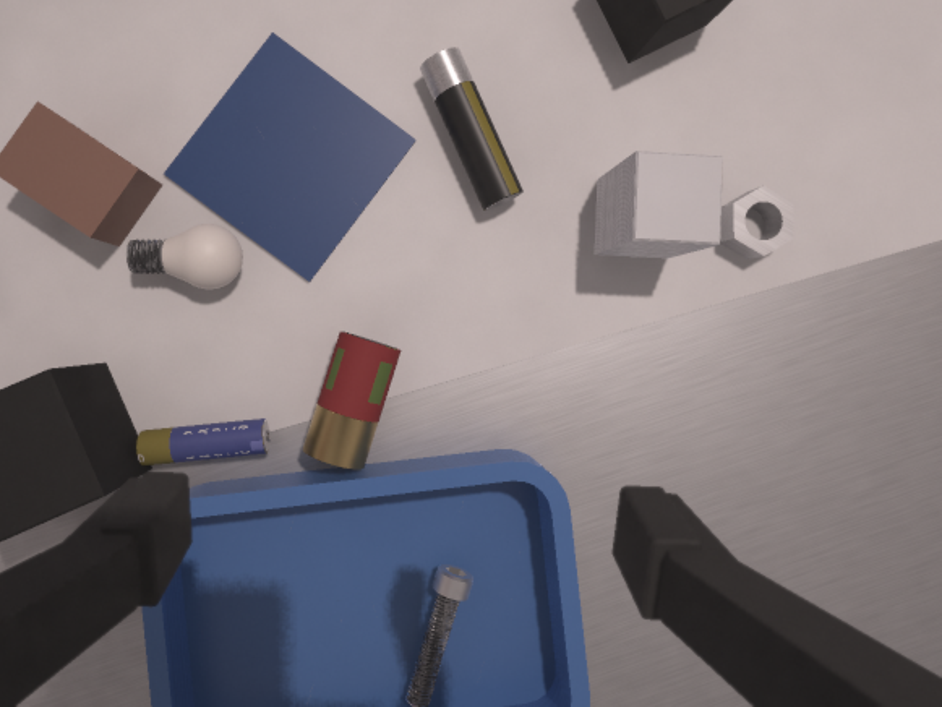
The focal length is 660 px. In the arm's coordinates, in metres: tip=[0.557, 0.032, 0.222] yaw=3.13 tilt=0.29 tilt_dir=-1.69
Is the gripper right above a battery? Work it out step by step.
Battery: pixel (351, 401)
Spot straight below the gripper: (396, 407)
Gap right in the image ≈ -0.017 m
Gap up in the image ≈ 0.005 m
Image right, in the arm's axes = (cos(yaw), sin(yaw)) = (cos(3.13), sin(3.13)) = (-1.000, 0.012)
Image up, in the arm's axes = (-sin(yaw), cos(yaw)) = (-0.012, -1.000)
Move = gap right × image right + gap up × image up = -0.017 × (-1.000, 0.012) + 0.005 × (-0.012, -1.000) = (0.017, -0.005) m
Goal = tip + move = (0.557, 0.032) + (0.017, -0.005) = (0.574, 0.027) m
Length of the move = √(0.017² + (-0.005)²) = 0.018 m
Lined up (within 0.02 m)? 0.018 < 0.02, so yes
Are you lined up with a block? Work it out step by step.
Block: pixel (659, 205)
Spot straight below the gripper: (396, 407)
Gap right in the image ≈ 0.093 m
Gap up in the image ≈ 0.081 m
Image right, in the arm's axes = (cos(yaw), sin(yaw)) = (cos(3.13), sin(3.13)) = (-1.000, 0.012)
Image up, in the arm's axes = (-sin(yaw), cos(yaw)) = (-0.012, -1.000)
Move = gap right × image right + gap up × image up = 0.093 × (-1.000, 0.012) + 0.081 × (-0.012, -1.000) = (-0.094, -0.080) m
Goal = tip + move = (0.557, 0.032) + (-0.094, -0.080) = (0.463, -0.048) m
Length of the move = √((-0.094)² + (-0.080)²) = 0.123 m
Lined up (within 0.02 m)? 0.123 ≥ 0.02, so no
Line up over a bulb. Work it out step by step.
Bulb: pixel (190, 257)
Spot straight below the gripper: (396, 407)
Gap right in the image ≈ -0.081 m
Gap up in the image ≈ 0.058 m
Image right, in the arm's axes = (cos(yaw), sin(yaw)) = (cos(3.13), sin(3.13)) = (-1.000, 0.012)
Image up, in the arm's axes = (-sin(yaw), cos(yaw)) = (-0.012, -1.000)
Move = gap right × image right + gap up × image up = -0.081 × (-1.000, 0.012) + 0.058 × (-0.012, -1.000) = (0.080, -0.059) m
Goal = tip + move = (0.557, 0.032) + (0.080, -0.059) = (0.637, -0.027) m
Length of the move = √(0.080² + (-0.059)²) = 0.099 m
Lined up before the move (within 0.02 m)? 0.099 ≥ 0.02, so no
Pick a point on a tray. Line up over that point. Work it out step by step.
Tray: pixel (372, 589)
Spot straight below the gripper: (396, 407)
Gap right in the image ≈ -0.007 m
Gap up in the image ≈ -0.076 m
Image right, in the arm's axes = (cos(yaw), sin(yaw)) = (cos(3.13), sin(3.13)) = (-1.000, 0.012)
Image up, in the arm's axes = (-sin(yaw), cos(yaw)) = (-0.012, -1.000)
Move = gap right × image right + gap up × image up = -0.007 × (-1.000, 0.012) + (-0.076) × (-0.012, -1.000) = (0.008, 0.076) m
Goal = tip + move = (0.557, 0.032) + (0.008, 0.076) = (0.565, 0.108) m
Length of the move = √(0.008² + 0.076²) = 0.076 m
Lined up before the move (within 0.02 m)? 0.076 ≥ 0.02, so no
